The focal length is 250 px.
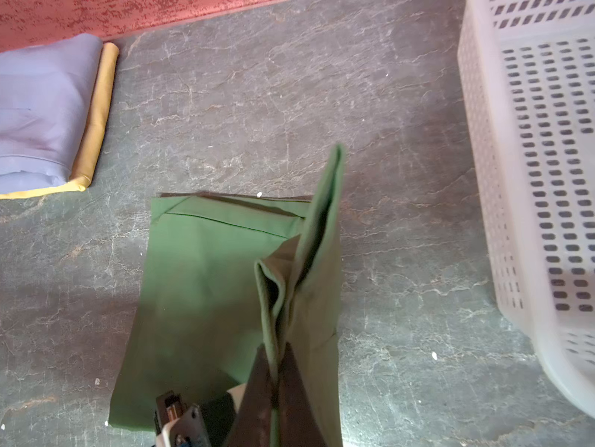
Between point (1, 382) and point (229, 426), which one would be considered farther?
point (1, 382)

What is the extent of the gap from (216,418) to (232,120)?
1.008 feet

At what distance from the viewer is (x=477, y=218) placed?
27.1 cm

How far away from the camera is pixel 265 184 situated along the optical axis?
307 millimetres

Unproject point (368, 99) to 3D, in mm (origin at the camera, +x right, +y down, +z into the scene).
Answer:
(84, -142, 313)

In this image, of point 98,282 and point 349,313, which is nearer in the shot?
point 349,313

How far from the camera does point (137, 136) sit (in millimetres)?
347

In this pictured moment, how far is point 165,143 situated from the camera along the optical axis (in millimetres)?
338

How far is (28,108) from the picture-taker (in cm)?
31.4

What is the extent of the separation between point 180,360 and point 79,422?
14.6cm

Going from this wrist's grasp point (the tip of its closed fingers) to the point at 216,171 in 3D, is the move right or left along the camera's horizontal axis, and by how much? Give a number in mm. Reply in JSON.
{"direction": "left", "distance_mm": 95}

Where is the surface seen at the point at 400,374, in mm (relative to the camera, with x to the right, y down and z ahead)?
(95, 132, 251)

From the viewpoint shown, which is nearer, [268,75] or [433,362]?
[433,362]

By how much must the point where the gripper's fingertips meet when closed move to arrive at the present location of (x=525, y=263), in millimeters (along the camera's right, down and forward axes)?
(143, -27, 67)

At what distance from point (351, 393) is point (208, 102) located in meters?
0.37

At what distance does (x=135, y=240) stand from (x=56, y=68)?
10.26 inches

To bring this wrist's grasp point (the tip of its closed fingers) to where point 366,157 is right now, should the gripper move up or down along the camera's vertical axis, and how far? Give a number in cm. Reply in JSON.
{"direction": "up", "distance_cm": 12.0}

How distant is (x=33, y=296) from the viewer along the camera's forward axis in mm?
314

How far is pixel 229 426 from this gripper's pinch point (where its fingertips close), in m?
0.07

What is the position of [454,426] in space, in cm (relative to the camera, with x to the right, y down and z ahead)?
(13.4, 16.5, 24.0)

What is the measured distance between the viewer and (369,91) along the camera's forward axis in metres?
0.32

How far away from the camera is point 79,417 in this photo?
0.27m

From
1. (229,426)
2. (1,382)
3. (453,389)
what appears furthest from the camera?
(1,382)

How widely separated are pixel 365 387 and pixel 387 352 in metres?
0.04

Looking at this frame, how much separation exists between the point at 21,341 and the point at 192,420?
36.5 cm

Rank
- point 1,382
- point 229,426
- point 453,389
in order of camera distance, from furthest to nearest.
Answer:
point 1,382, point 453,389, point 229,426

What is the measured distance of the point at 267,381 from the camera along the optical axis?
75mm
